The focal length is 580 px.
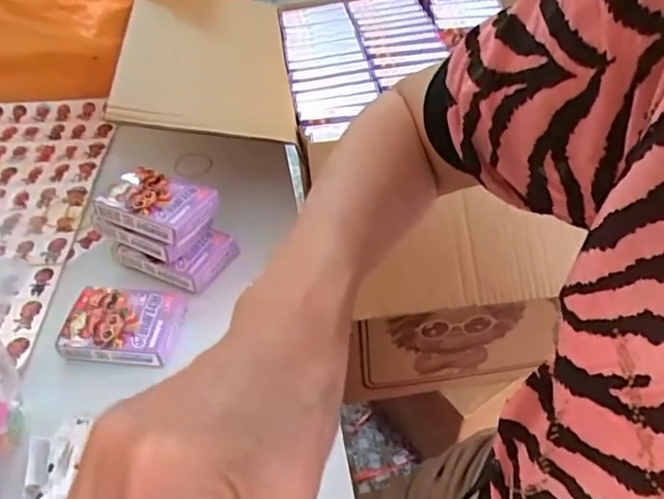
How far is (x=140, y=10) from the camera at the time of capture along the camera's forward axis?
614 millimetres

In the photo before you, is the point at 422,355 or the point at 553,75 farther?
the point at 422,355

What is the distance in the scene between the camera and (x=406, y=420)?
1.079m

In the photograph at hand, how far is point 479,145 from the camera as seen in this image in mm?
306

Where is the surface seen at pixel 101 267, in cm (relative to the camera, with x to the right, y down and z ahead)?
(-22.8, 1.8, 57.5)

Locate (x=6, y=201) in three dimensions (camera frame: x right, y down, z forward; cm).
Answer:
(-35.1, -5.1, 62.5)

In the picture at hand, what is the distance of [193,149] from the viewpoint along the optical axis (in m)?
0.677

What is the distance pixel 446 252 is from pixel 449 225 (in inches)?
1.20

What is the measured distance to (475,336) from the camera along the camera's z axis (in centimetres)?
81.5

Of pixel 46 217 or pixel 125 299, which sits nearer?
pixel 125 299

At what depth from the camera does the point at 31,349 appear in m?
0.505

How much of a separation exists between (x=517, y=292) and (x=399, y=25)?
1.390 ft

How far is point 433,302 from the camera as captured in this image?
1.687 ft

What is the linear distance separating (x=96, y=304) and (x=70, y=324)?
1.02 inches

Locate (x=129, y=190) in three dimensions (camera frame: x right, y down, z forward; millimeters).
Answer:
(-185, -54, 528)

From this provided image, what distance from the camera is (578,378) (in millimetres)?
255

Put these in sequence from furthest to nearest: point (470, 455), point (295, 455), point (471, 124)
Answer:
point (470, 455)
point (471, 124)
point (295, 455)

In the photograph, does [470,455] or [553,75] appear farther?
[470,455]

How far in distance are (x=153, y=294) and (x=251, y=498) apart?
36.8cm

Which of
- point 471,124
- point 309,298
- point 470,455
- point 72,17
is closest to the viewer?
point 309,298

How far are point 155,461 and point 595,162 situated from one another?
0.225 metres

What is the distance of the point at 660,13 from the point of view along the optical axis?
21.2cm
